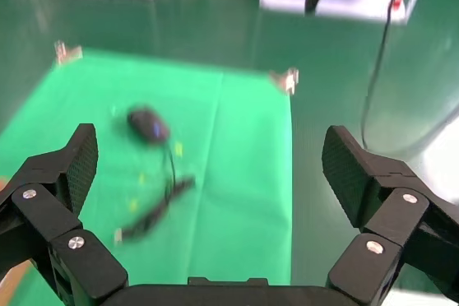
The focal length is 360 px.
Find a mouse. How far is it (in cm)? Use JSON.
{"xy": [145, 121], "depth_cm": 67.9}
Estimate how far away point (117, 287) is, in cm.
7.4
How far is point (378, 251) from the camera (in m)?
0.083
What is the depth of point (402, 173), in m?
0.120
